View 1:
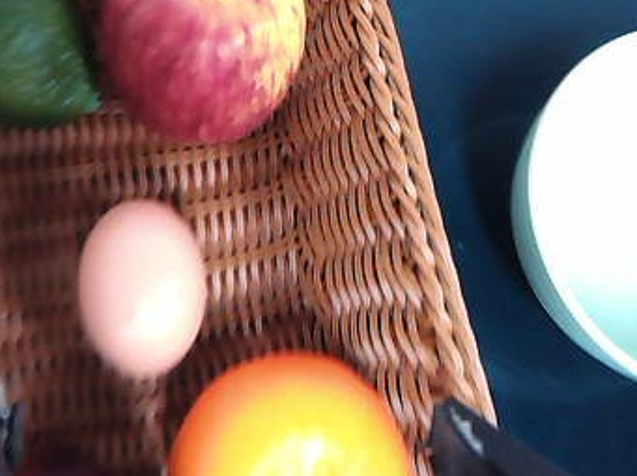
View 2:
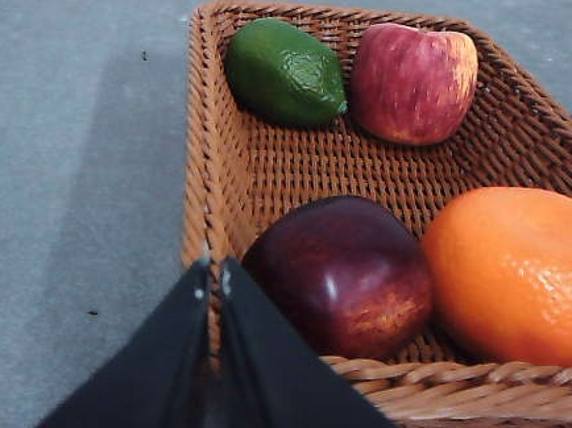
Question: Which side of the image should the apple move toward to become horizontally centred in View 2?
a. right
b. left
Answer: b.

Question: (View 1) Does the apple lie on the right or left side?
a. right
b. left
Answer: b.

